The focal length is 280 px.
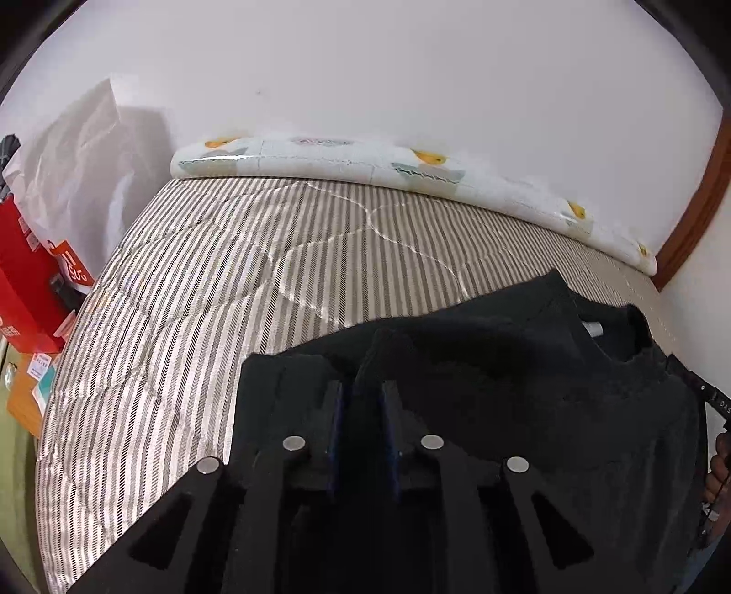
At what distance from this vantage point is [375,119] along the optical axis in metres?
0.27

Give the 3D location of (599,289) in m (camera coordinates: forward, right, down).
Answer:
(0.270, 0.315, -0.037)

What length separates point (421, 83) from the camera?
23.0 cm

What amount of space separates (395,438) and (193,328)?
0.15 meters

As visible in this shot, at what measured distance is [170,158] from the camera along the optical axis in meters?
0.28

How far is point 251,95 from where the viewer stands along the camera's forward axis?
23.3cm

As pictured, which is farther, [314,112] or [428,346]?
[314,112]

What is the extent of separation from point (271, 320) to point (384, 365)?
0.273 feet

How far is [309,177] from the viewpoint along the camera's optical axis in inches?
10.87

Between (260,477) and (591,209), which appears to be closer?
(260,477)

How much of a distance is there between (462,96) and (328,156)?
0.583ft

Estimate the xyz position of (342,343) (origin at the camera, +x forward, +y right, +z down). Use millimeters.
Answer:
(147, -9, 14)

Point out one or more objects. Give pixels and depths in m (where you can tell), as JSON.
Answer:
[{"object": "white label", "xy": [593, 328]}, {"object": "white bag", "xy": [82, 160]}, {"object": "striped bed cover", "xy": [205, 283], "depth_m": 0.186}]

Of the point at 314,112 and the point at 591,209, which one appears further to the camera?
the point at 591,209

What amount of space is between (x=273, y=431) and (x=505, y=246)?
0.28 meters

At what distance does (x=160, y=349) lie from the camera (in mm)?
149

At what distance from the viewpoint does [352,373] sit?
136mm

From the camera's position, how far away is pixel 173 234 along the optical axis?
0.21m
